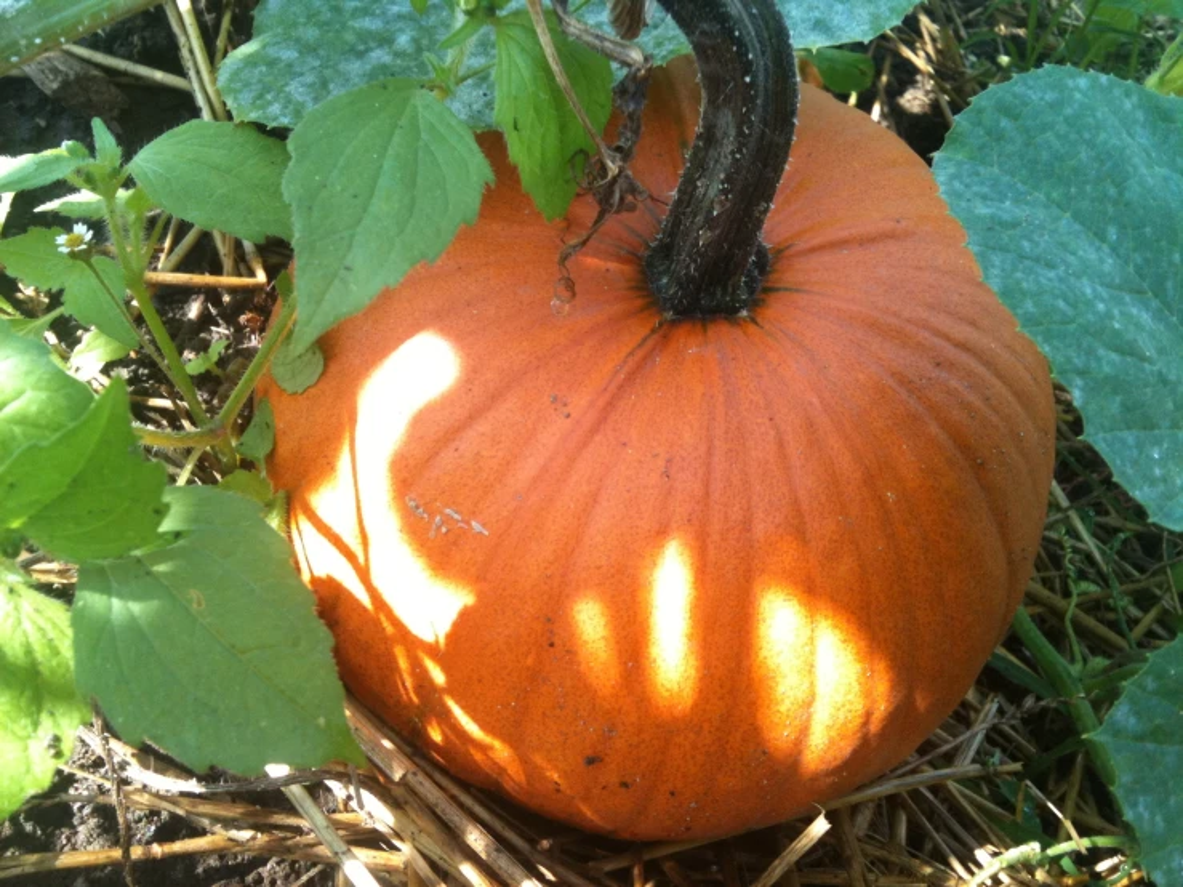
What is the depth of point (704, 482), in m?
0.422
